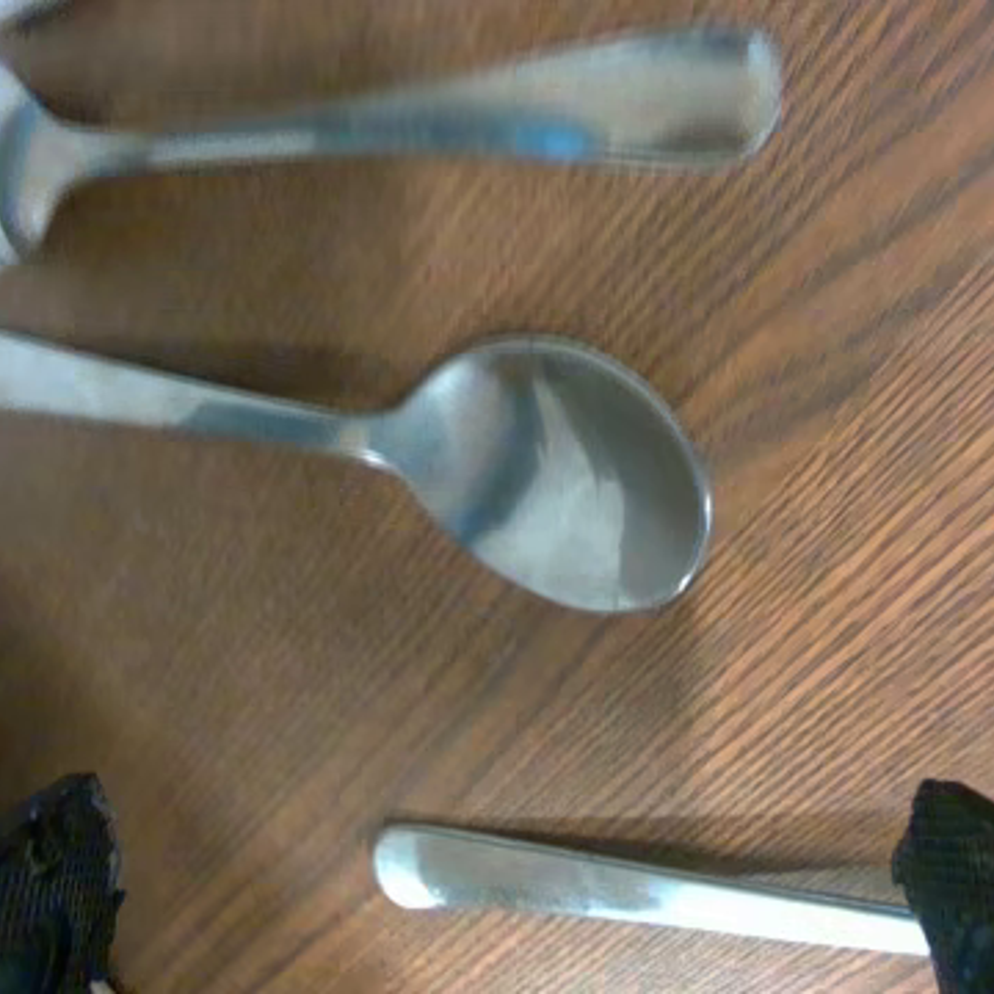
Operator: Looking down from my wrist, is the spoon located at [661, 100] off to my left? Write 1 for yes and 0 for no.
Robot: 0
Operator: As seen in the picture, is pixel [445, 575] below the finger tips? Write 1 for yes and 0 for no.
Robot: 0
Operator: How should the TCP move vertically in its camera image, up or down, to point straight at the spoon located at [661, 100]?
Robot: Up
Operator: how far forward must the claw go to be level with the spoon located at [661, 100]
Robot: 0.077 m
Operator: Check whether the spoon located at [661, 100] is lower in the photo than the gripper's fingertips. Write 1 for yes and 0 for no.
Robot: 0
